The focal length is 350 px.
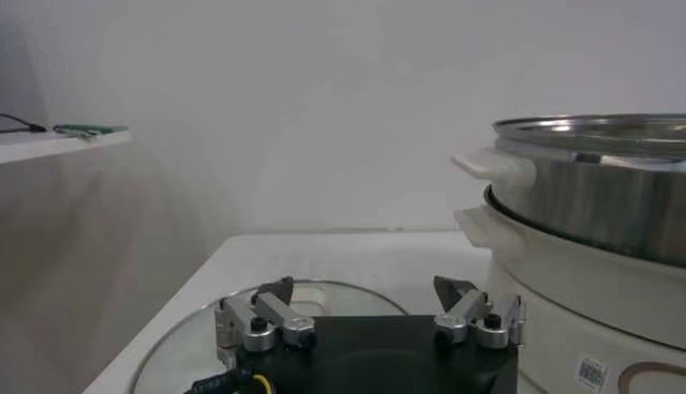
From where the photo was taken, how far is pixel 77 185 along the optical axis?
68.5 cm

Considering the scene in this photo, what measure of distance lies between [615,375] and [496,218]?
0.434 feet

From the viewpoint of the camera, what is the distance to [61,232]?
716mm

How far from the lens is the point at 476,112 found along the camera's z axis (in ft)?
2.00

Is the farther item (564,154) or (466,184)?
(466,184)

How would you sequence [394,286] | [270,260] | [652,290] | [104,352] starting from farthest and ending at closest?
[104,352], [270,260], [394,286], [652,290]

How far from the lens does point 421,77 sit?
1.962 feet

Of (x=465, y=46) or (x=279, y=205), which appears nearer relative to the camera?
(x=465, y=46)

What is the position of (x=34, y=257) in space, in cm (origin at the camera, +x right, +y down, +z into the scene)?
(-65.8, 12.0, 73.5)

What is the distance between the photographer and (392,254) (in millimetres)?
576

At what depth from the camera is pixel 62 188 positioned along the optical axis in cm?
68.8

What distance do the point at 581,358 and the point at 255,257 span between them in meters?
0.46

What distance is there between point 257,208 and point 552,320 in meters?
0.54

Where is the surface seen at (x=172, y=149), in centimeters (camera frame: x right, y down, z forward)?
(-32.6, -9.5, 65.5)

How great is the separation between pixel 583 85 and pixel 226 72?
2.001 ft

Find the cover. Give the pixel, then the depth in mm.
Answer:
[181,344], 373 mm

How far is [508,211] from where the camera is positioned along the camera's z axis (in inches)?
11.51

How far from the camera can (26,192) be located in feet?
2.27
